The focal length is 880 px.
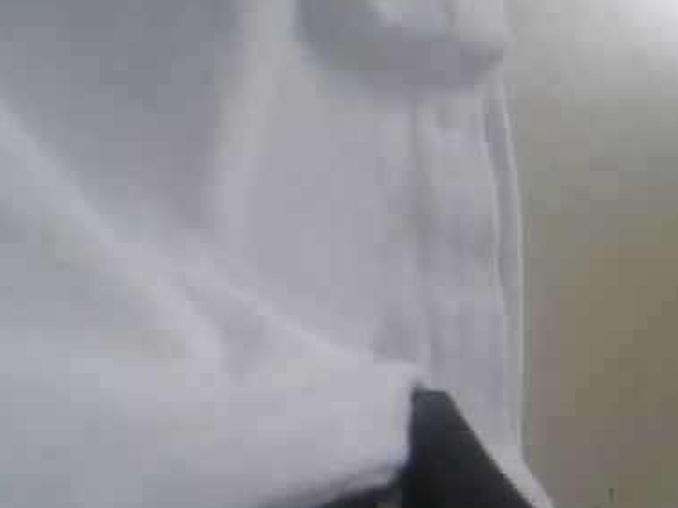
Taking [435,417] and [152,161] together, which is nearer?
[435,417]

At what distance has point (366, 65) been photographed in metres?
0.160

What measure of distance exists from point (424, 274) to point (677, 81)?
10.3 cm

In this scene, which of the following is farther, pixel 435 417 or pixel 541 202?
pixel 541 202

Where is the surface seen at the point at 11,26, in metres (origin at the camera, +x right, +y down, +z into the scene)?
(-0.044, -0.031, 0.127)

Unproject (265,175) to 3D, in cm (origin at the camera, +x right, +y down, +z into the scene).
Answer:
(-1.2, -1.3, 14.8)

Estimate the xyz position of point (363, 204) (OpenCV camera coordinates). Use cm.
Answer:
(0.4, -0.9, 15.9)

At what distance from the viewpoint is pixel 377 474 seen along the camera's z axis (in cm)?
9.1

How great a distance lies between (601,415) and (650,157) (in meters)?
0.066

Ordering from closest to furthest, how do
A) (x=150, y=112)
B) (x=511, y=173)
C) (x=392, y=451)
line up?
(x=392, y=451) < (x=150, y=112) < (x=511, y=173)

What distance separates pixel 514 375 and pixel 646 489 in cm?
4.9

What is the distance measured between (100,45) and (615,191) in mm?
121

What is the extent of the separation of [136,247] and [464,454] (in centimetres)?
6.2

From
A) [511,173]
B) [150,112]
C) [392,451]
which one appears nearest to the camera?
[392,451]

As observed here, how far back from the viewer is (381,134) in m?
0.163

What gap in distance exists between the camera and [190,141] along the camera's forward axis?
0.454 ft

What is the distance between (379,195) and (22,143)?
0.202 ft

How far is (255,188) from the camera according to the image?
0.480 ft

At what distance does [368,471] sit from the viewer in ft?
0.297

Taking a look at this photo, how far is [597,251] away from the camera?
19.4 cm

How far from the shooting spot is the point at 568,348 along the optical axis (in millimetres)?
184

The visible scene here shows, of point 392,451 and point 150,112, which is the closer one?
point 392,451

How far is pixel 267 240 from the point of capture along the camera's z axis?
0.147 m
